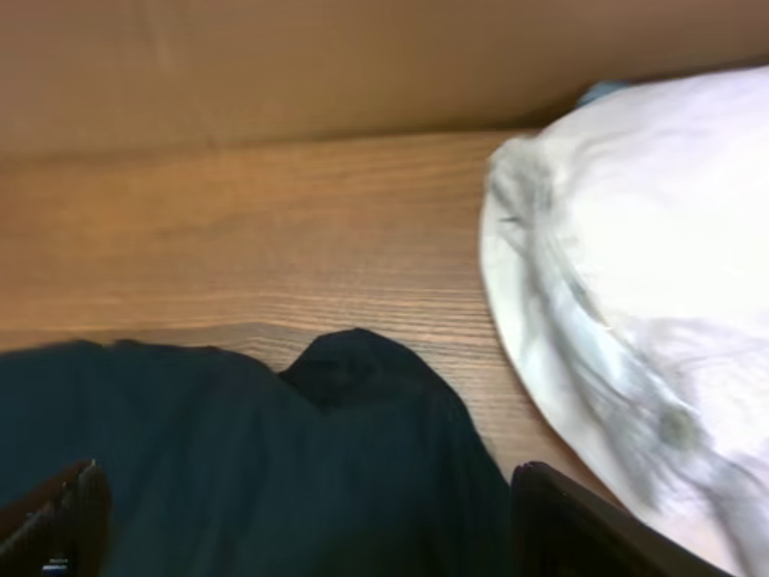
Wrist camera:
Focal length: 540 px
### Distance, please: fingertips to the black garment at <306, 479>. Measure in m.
0.249 meters

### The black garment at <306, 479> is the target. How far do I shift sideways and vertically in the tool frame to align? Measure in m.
Left by 0.002 meters, down by 0.171 meters

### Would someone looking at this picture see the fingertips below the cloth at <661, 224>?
Yes

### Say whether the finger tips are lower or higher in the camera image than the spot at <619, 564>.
Higher

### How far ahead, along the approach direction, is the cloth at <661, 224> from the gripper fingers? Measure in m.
0.179 meters

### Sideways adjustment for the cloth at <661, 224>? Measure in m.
Right by 0.172 meters

